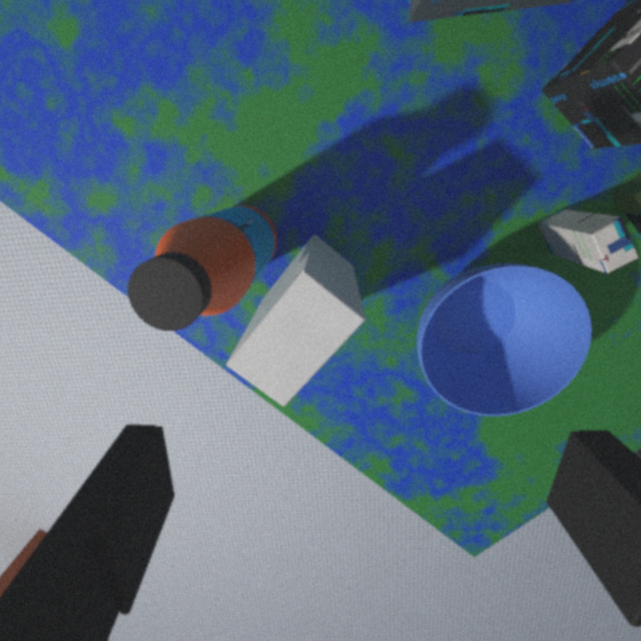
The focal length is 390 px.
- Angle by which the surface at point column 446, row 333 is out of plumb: 89°
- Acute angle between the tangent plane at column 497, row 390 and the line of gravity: 18°
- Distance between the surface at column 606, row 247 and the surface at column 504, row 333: 9.8 cm
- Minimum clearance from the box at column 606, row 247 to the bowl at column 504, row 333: 1.7 cm
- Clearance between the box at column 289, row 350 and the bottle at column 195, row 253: 1.4 cm
